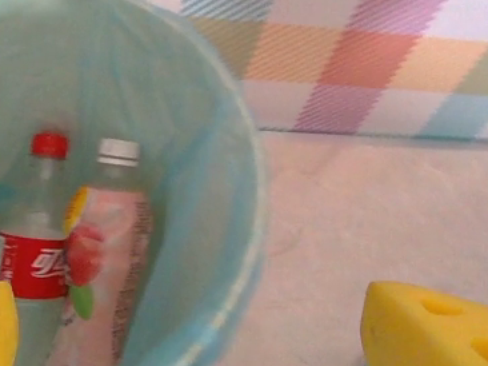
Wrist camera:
If the white cap at 119,151 is the target, is a rightward correction in the camera view the wrong move? yes
Where would you grab the red cap at 50,146, its right or left side, to pull it in toward the middle of the image? right
Which side of centre would the white cap at 119,151 appear on in a copy of this photo wrongly mirrored left-to-right twice, left or right? left
